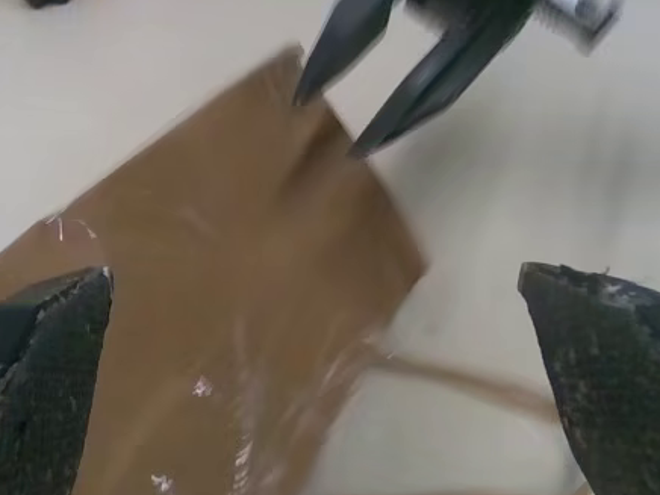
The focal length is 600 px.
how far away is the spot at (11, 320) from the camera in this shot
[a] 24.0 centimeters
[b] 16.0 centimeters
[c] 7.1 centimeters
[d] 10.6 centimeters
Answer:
c
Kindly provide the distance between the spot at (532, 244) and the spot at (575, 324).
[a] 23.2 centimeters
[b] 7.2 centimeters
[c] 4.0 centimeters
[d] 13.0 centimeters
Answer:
a
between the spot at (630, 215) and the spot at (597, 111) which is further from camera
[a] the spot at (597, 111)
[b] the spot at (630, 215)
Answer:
a
